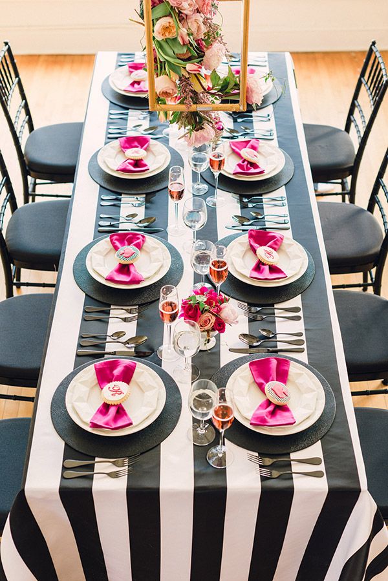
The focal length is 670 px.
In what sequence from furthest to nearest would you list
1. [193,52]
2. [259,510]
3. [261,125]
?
[261,125]
[193,52]
[259,510]

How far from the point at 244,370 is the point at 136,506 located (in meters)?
0.50

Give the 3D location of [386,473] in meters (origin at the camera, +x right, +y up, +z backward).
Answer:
(0.61, -0.58, -2.11)

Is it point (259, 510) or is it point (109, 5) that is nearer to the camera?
point (259, 510)

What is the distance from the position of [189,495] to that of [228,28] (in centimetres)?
451

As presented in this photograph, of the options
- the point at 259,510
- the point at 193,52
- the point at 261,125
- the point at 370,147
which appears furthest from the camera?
the point at 370,147

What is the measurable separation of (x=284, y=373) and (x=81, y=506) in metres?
0.69

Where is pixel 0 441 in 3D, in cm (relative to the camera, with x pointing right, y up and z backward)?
(-64, -50, -219)

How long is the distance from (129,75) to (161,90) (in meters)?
1.25

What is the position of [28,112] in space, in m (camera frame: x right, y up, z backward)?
(-0.91, 0.97, -3.64)

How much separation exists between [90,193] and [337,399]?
1325 millimetres

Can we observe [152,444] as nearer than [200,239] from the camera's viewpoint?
Yes

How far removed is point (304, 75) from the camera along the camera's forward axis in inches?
208

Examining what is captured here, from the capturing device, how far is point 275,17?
17.5ft

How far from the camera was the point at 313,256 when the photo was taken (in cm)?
241

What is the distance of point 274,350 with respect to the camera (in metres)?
2.07

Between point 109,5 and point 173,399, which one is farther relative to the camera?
point 109,5

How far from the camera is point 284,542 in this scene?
1842 mm

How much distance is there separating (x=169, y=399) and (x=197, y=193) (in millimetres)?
1036

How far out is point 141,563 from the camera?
189 centimetres

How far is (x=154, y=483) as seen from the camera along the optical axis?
5.67 ft

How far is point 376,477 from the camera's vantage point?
6.89 ft

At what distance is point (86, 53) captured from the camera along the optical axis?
18.2 feet
